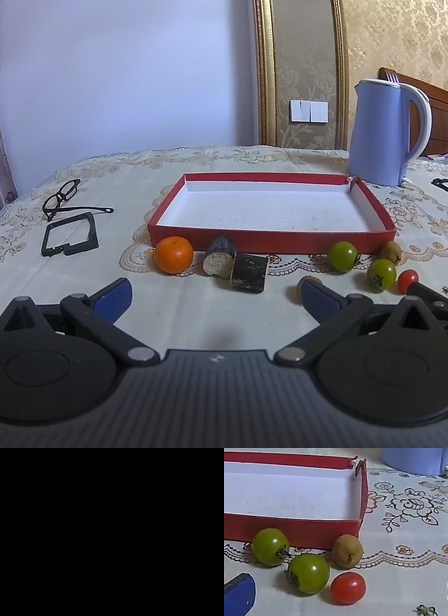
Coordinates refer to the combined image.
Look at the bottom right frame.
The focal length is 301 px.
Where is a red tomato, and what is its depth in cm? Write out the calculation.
Pixel: (348, 587)
Opposite edges: (330, 593), (365, 584)
Size in the image = √((365 − 330)² + (593 − 584)²) = 36 px
Real size ≈ 2.9 cm
Distance from the camera = focal length × real size ÷ size in the image = 301 × 2.9 ÷ 36 = 24.2 cm
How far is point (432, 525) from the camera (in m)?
0.355
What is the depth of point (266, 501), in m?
0.374
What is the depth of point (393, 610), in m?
0.225
